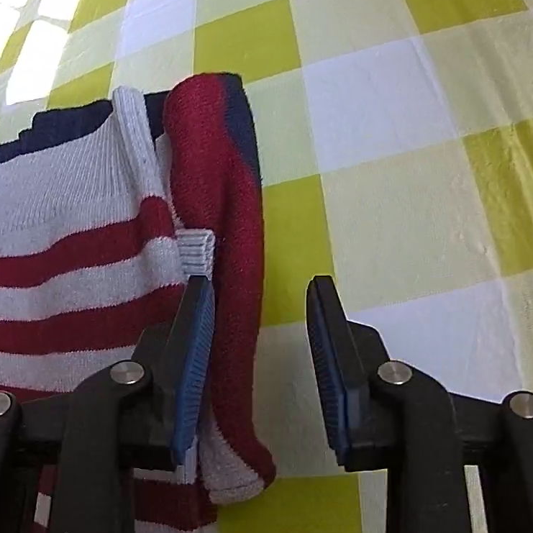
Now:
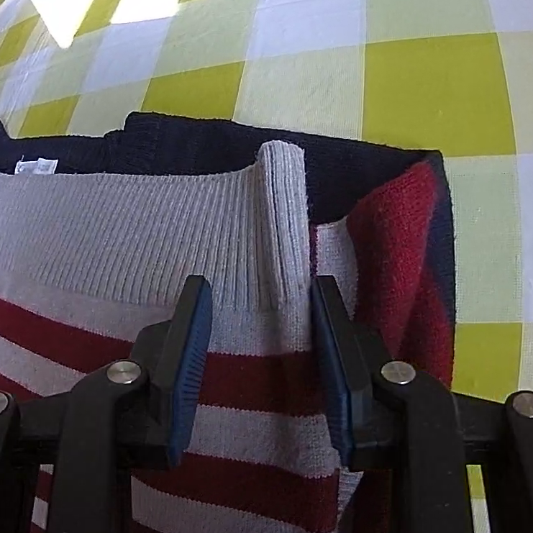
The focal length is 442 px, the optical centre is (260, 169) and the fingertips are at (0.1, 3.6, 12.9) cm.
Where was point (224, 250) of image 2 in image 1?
[101, 174]
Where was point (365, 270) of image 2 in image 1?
[178, 151]
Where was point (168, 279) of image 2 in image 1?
[68, 211]
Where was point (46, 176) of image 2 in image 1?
out of view
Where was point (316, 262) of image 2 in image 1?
[159, 162]
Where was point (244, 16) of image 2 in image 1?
[113, 31]
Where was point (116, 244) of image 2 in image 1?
[30, 199]
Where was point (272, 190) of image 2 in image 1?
[123, 122]
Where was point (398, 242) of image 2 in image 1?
[196, 121]
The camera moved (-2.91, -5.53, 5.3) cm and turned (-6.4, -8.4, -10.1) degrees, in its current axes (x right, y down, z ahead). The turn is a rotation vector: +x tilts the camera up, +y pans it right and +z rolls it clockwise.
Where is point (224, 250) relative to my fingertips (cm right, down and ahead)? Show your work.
Same point in image 1: (101, 174)
Lens distortion: small
Without the rotation = (101, 174) rotated by (6.4, 8.4, 10.1) degrees = (176, 104)
Shift in y = 104 - 250 = -146 px
Pixels from centre = 104 - 169 = -65 px
Depth = (focal length * move down - pixels from centre * move ahead) / shift = (442 * (-5.53) - (-65) * 5.3) / (-146) = (-2444.26 - (-344.5)) / (-146) = -2099.76 / (-146) = 14.4 cm
Right of the camera = (x - centre x) * depth / focal length = (224 - 260) * 14.4 / 442 = -1.2 cm
Down from the camera = (y - centre y) * depth / focal length = (250 - 169) * 14.4 / 442 = 2.6 cm
Offset = (right, down, depth) - fingertips = (-1.2, 2.6, 14.4) - (0.1, 3.6, 12.9) = (-1.3, -1.0, 1.5) cm
Is that point where the fingertips would close? no
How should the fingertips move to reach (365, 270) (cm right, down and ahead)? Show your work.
Same point in image 1: (178, 151)
Lens distortion: small
Without the rotation = (178, 151) rotated by (6.4, 8.4, 10.1) degrees = (252, 94)
Shift in y = 94 - 270 = -176 px
Pixels from centre = 94 - 169 = -75 px
Depth = (focal length * move down - pixels from centre * move ahead) / shift = (442 * (-5.53) - (-75) * 5.3) / (-176) = (-2444.26 - (-397.5)) / (-176) = -2046.76 / (-176) = 11.6 cm
Right of the camera ≈ 2.9 cm
Down from the camera ≈ 2.8 cm
Offset = (right, down, depth) - fingertips = (2.9, 2.8, 11.6) - (0.1, 3.6, 12.9) = (2.8, -0.8, -1.3) cm
Is that point where the fingertips would close? maybe
